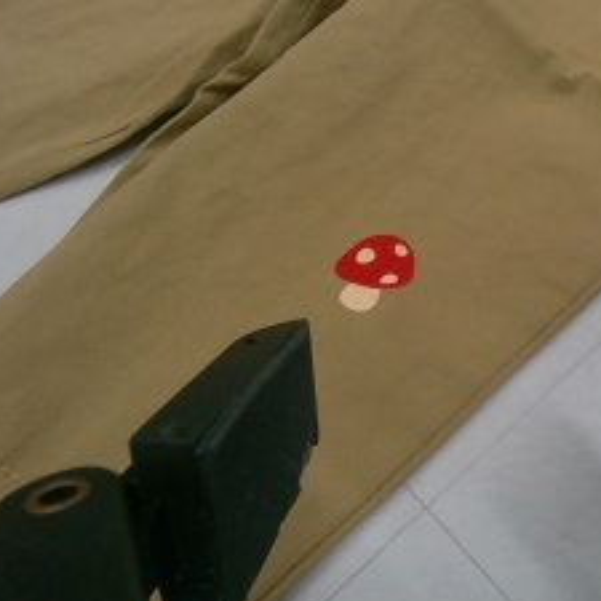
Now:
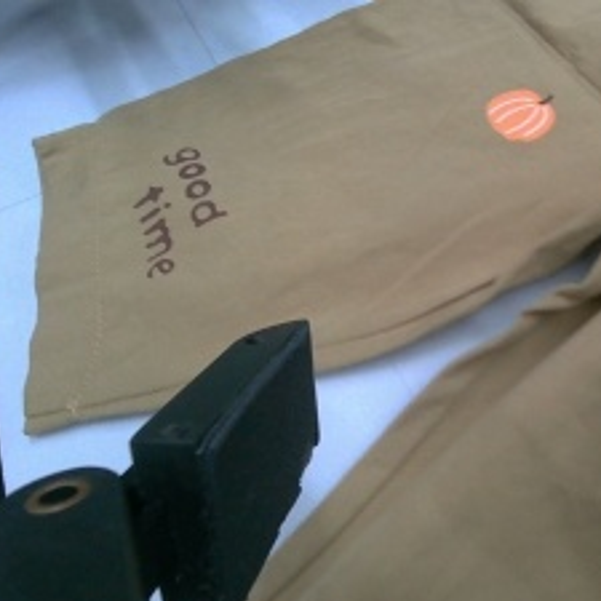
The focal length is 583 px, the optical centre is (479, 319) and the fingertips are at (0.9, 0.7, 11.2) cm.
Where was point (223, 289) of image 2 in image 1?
out of view
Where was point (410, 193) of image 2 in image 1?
[130, 43]
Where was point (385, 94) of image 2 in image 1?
out of view
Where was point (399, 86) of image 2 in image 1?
out of view
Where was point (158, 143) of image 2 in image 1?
out of view
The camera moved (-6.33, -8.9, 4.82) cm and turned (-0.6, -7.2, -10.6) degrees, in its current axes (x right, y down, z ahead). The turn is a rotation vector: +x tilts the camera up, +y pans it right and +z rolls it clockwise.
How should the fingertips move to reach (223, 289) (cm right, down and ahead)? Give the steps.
In image 1: out of view, so can't triangulate
Depth ≈ 19.1 cm
Right of the camera = (x - centre x) · depth / focal length = (223 - 479) · 19.1 / 583 = -8.4 cm
Down from the camera = (y - centre y) · depth / focal length = (289 - 319) · 19.1 / 583 = -1.0 cm
From the fingertips = (right, down, depth) - fingertips = (-8.4, -1.0, 19.1) - (0.9, 0.7, 11.2) = (-9.3, -1.7, 7.9) cm
Between the fingers? no
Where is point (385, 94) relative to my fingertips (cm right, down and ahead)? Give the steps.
In image 1: out of view, so can't triangulate
Depth ≈ 23.4 cm
Right of the camera = (x - centre x) · depth / focal length = (385 - 479) · 23.4 / 583 = -3.8 cm
Down from the camera = (y - centre y) · depth / focal length = (94 - 319) · 23.4 / 583 = -9.0 cm
From the fingertips = (right, down, depth) - fingertips = (-3.8, -9.0, 23.4) - (0.9, 0.7, 11.2) = (-4.7, -9.7, 12.2) cm
Between the fingers? no
